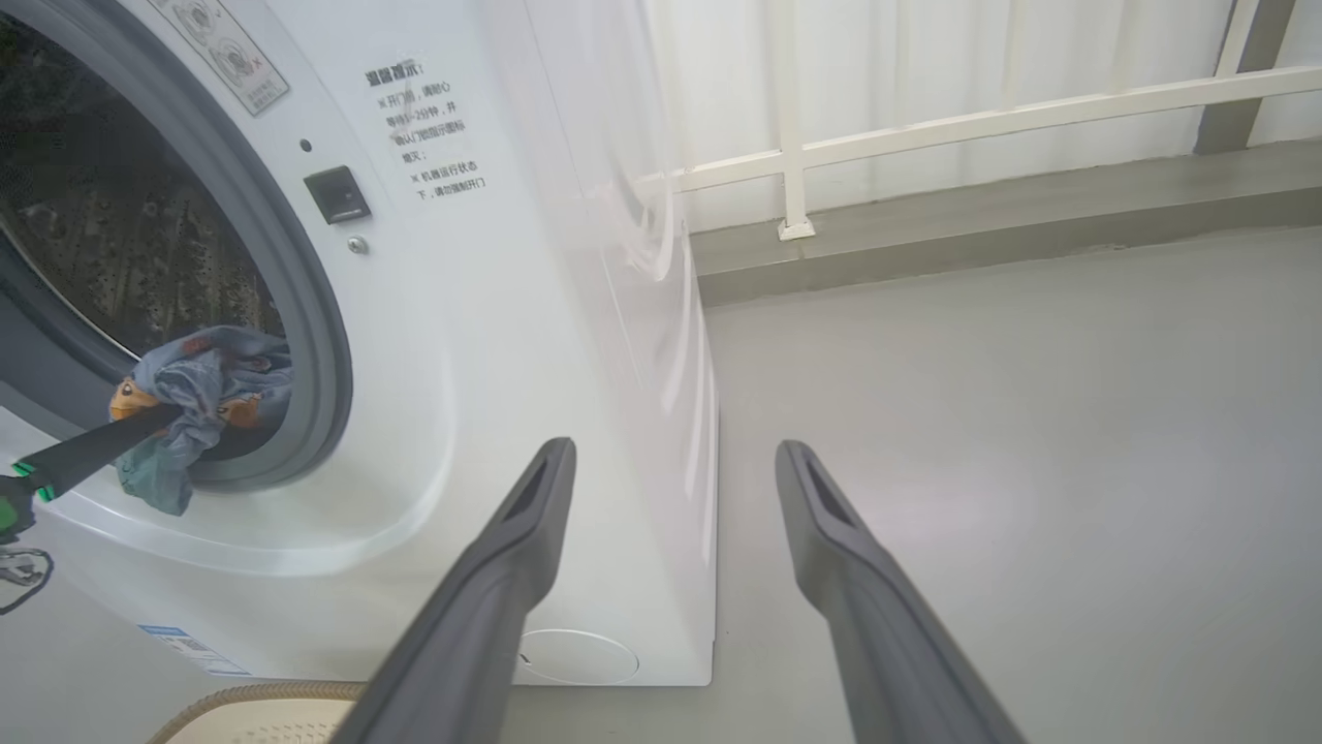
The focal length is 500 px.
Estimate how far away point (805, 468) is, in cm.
9.5
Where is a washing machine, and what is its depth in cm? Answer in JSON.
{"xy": [359, 177], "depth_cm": 21.7}
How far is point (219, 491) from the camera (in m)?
0.370
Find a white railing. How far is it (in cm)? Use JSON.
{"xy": [1095, 104], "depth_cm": 89.3}
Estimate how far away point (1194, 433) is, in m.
0.561
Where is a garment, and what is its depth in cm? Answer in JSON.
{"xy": [218, 373], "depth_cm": 30.8}
